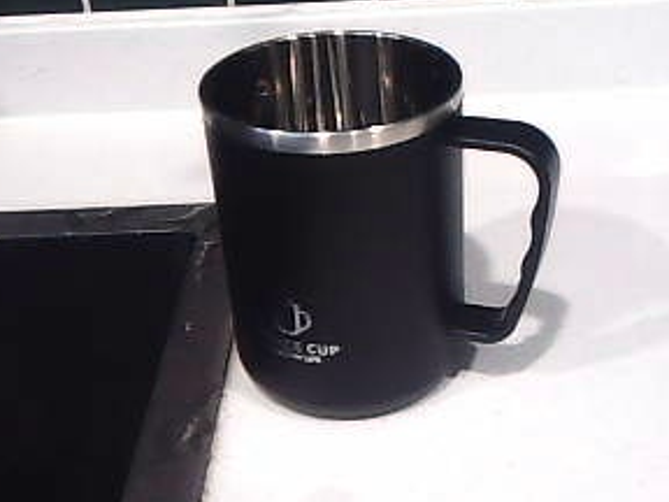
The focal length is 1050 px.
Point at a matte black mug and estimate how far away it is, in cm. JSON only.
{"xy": [379, 226], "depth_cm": 31.8}
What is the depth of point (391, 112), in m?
0.368
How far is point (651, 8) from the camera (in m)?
0.554
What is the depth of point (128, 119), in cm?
58.0
